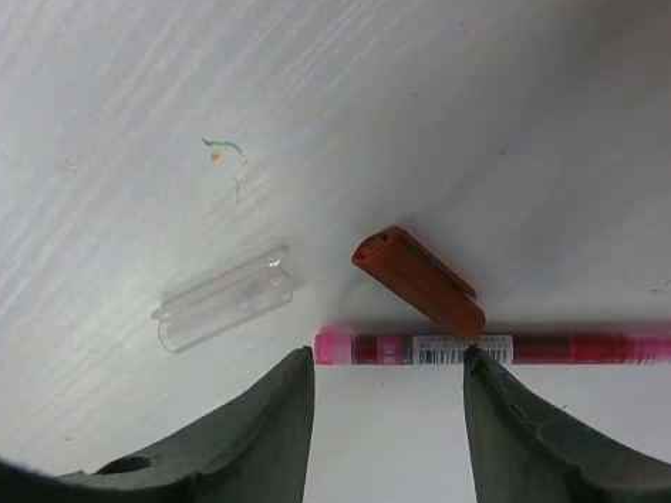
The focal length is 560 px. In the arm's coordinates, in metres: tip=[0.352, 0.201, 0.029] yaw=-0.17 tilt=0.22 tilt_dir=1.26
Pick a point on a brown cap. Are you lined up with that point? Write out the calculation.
Brown cap: at (390, 256)
Going straight down, the gripper lands at: (386, 311)
Offset right in the image ≈ 0.001 m
Offset up in the image ≈ 0.025 m
Image right, in the arm's axes = (cos(yaw), sin(yaw)) = (cos(-0.17), sin(-0.17)) = (0.986, -0.169)
Image up, in the arm's axes = (-sin(yaw), cos(yaw)) = (0.169, 0.986)
Move = offset right × image right + offset up × image up = 0.001 × (0.986, -0.169) + 0.025 × (0.169, 0.986) = (0.005, 0.024) m
New position = tip + move = (0.352, 0.201) + (0.005, 0.024) = (0.357, 0.225) m
Distance to move = √(0.005² + 0.024²) = 0.025 m
Lined up (within 0.02 m)? 0.025 ≥ 0.02, so no
